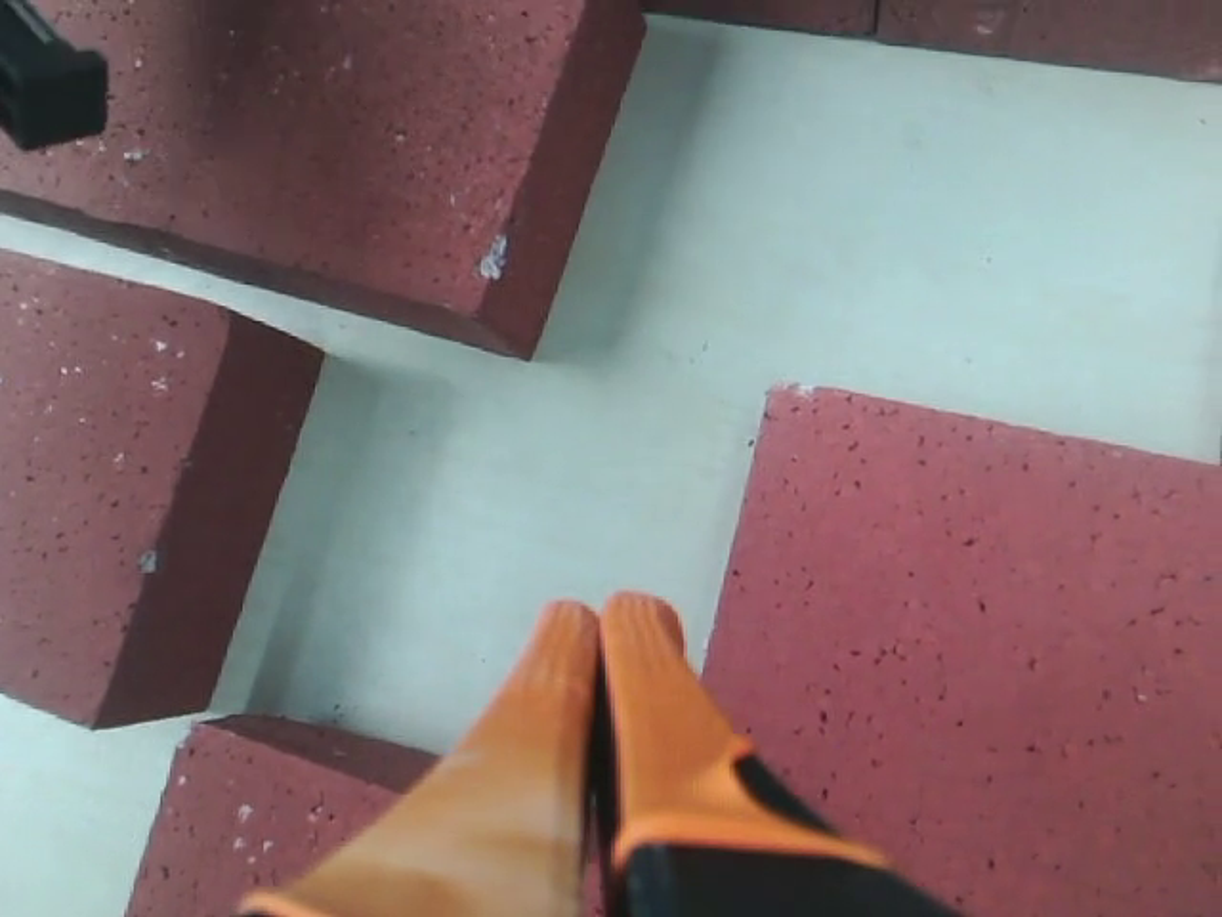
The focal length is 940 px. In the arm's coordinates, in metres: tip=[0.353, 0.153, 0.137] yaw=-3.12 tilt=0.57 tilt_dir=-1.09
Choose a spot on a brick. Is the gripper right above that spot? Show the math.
Brick: pixel (155, 409)
Spot straight below the gripper: (719, 620)
Gap right in the image: about -0.160 m
Gap up in the image: about 0.054 m
Image right, in the arm's axes = (cos(yaw), sin(yaw)) = (cos(-3.12), sin(-3.12)) = (-1.000, -0.022)
Image up, in the arm's axes = (-sin(yaw), cos(yaw)) = (0.022, -1.000)
Move = gap right * image right + gap up * image up = -0.160 * (-1.000, -0.022) + 0.054 * (0.022, -1.000) = (0.161, -0.050) m
Target = tip + move = (0.353, 0.153) + (0.161, -0.050) = (0.514, 0.103) m
Distance to move = sqrt(0.161^2 + (-0.050)^2) = 0.169 m
Lined up (within 0.02 m)? 0.169 >= 0.02, so no
